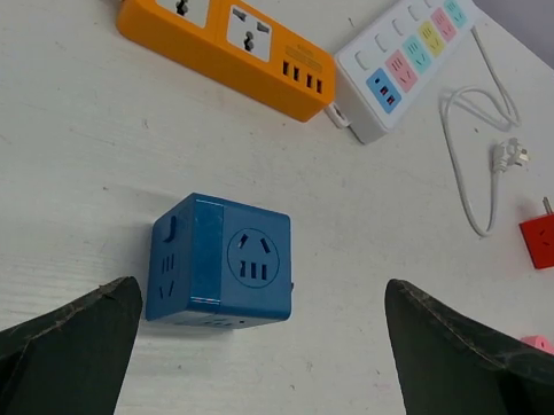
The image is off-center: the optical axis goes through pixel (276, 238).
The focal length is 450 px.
Describe the white power strip's position with the gripper's fingertips as the reference point: three values x, y, z in cm, camera axes x right, y up, z backward.
(10.9, 17.6, -25.5)
what's the x/y/z offset of the blue square adapter plug from the fingertips in cm? camera axes: x right, y up, z backward
(-2.2, 1.0, -7.3)
